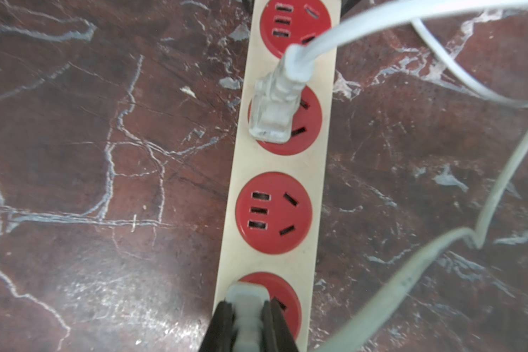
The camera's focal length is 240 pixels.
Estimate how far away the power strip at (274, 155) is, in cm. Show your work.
True span ≈ 4.4 cm
Opposite edges: (234, 152), (325, 161)
Span in the image = √((325 − 234)² + (161 − 152)²) = 91 px
Depth = focal length × true span ÷ span in the image = 240 × 4.4 ÷ 91 = 11.6 cm
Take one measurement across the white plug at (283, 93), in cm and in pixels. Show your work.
True span ≈ 2.0 cm
Opposite edges: (255, 84), (300, 100)
Span in the image = √((300 − 255)² + (100 − 84)²) = 48 px
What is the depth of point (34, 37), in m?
0.138
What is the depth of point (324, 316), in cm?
14.5
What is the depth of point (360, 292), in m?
0.149
